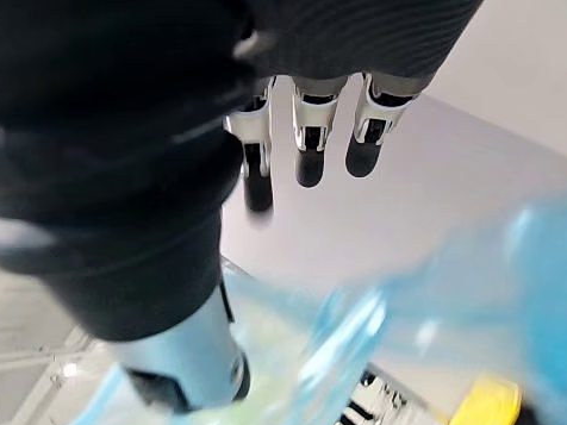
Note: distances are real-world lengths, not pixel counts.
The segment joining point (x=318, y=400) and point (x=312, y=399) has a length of 0.4 centimetres.
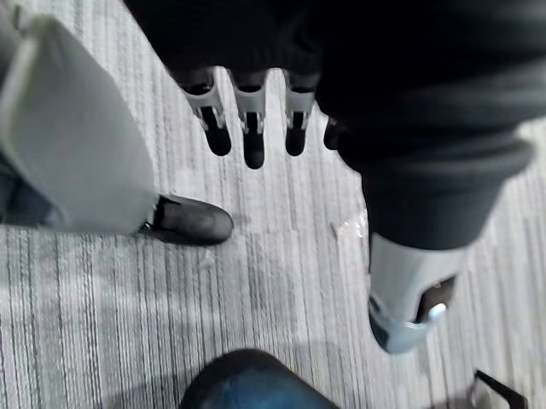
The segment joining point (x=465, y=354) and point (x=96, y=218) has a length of 81.5 centimetres.
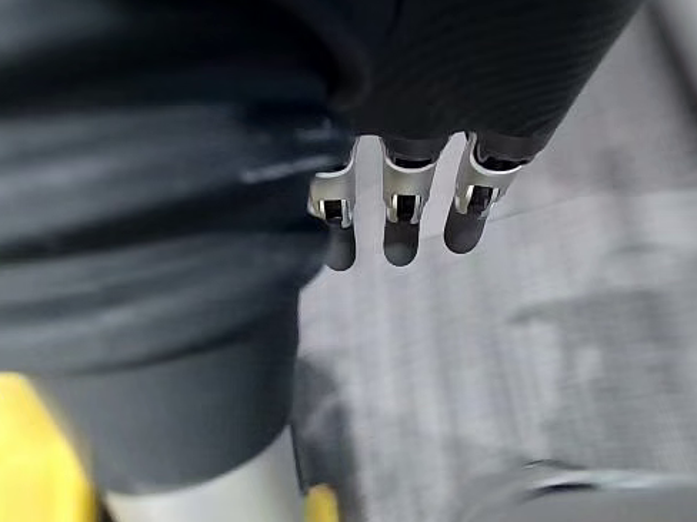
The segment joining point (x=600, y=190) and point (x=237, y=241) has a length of 63.2 centimetres.
